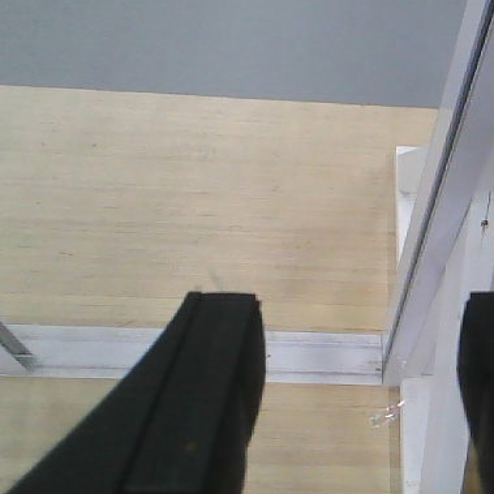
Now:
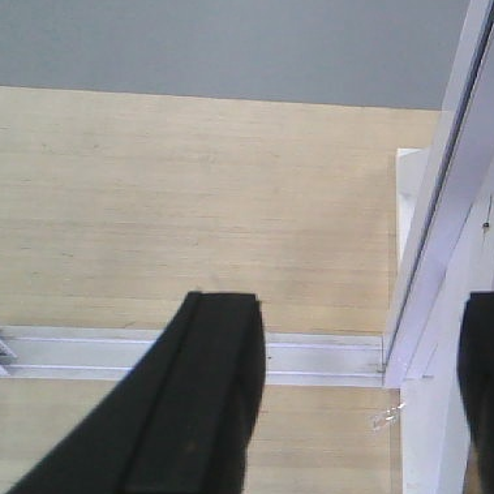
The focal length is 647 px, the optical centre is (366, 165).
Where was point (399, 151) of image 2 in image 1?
[398, 149]
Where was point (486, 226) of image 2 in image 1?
[485, 223]
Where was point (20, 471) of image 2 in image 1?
[19, 469]
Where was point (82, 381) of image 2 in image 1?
[84, 379]
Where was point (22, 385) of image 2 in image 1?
[21, 383]
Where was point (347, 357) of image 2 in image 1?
[346, 356]
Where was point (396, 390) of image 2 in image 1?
[396, 388]
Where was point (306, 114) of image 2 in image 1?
[306, 112]
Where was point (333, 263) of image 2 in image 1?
[332, 262]
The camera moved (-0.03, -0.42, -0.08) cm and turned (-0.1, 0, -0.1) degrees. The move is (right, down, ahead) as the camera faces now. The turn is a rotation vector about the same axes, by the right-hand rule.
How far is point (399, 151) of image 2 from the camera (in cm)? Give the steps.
Same point in image 1: (398, 149)
Lens distortion: small
Corrected for the turn = (398, 149) rotated by (0.1, 0, 0.1) degrees = (398, 148)
Disparity in y = 148 − 151 = -3 px, too small to triangulate
Depth ≈ 133.7 cm
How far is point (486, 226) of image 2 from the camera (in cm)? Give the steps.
Same point in image 1: (485, 223)
Lens distortion: small
Corrected for the turn = (485, 223) rotated by (0.1, 0, 0.1) degrees = (485, 222)
Disparity in y = 222 − 226 = -4 px, too small to triangulate
Depth ≈ 60.5 cm
